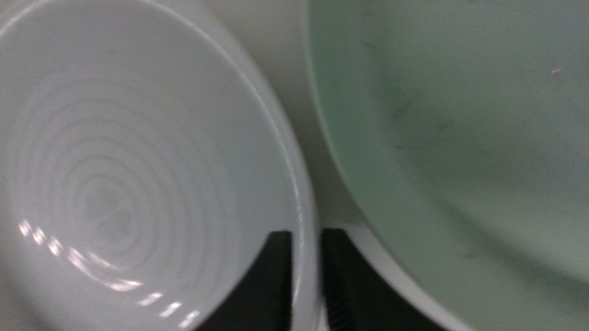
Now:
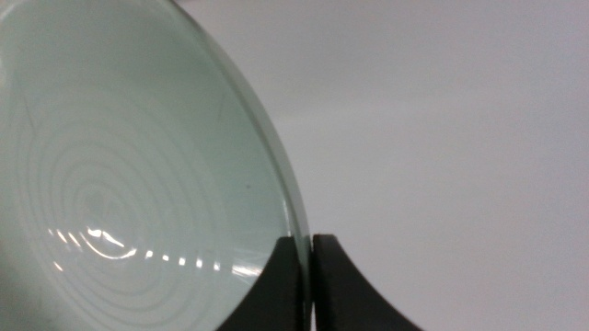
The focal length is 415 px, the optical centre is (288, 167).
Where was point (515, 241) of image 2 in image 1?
out of view
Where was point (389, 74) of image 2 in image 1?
out of view
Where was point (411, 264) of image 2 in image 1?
out of view
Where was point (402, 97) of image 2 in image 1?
out of view
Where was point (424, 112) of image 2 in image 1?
out of view
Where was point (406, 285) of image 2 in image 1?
out of view
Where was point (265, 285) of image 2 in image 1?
on the gripper
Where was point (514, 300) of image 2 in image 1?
out of view
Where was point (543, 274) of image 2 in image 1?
out of view
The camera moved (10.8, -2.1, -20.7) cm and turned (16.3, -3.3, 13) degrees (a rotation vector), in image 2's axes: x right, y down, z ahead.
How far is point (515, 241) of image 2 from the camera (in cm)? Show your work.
Match in image 1: out of view, so can't triangulate
Depth by eye ~ 23.4 cm
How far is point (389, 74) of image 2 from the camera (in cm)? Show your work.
Match in image 1: out of view, so can't triangulate
Depth by eye ~ 26.3 cm
